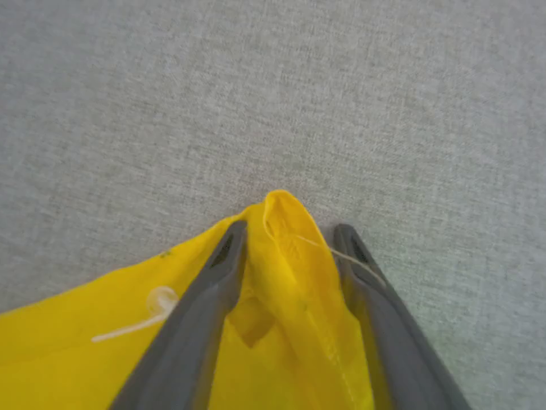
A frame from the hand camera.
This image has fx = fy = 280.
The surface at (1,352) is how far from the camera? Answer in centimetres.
9.3 centimetres or so.
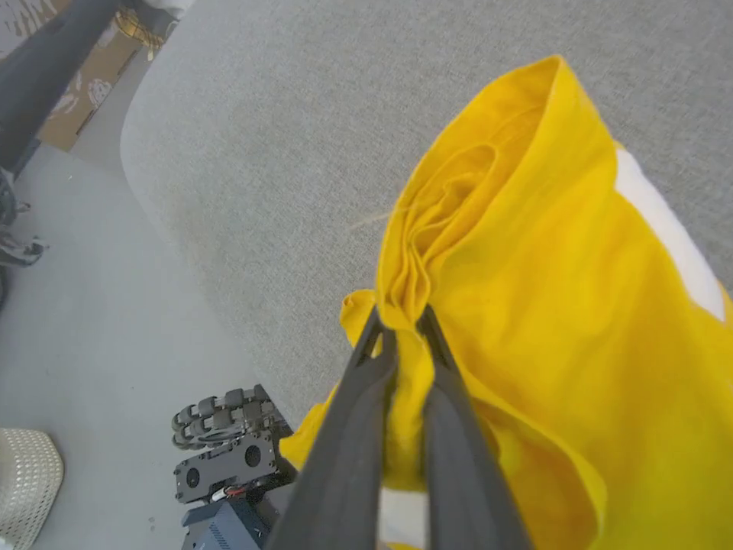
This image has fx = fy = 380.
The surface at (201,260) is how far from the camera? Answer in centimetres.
25.1 centimetres or so.
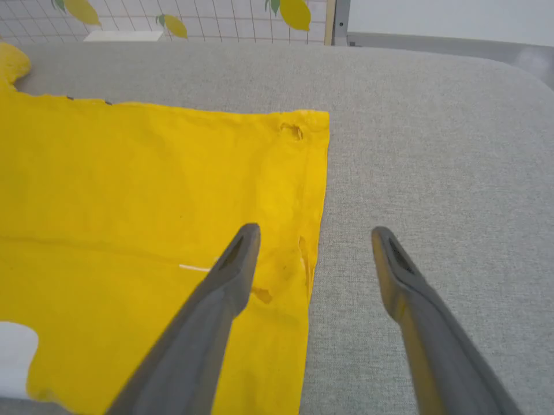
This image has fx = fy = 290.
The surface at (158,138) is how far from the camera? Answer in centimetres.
24.3 centimetres or so.
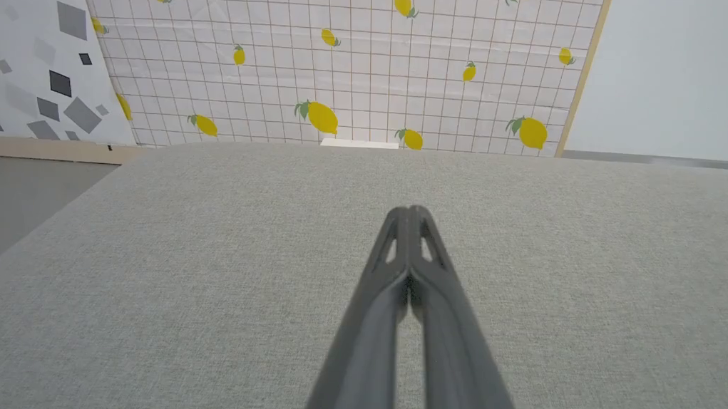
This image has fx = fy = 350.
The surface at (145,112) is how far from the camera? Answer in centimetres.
102.3 centimetres or so.
